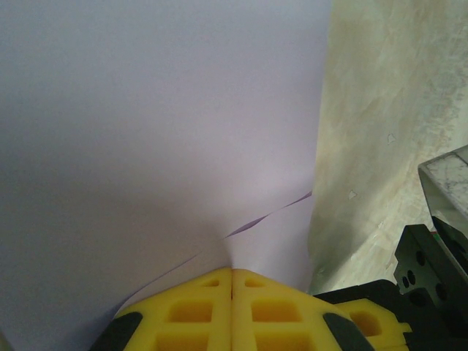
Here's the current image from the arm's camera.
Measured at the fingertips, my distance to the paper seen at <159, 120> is 2.3 in.
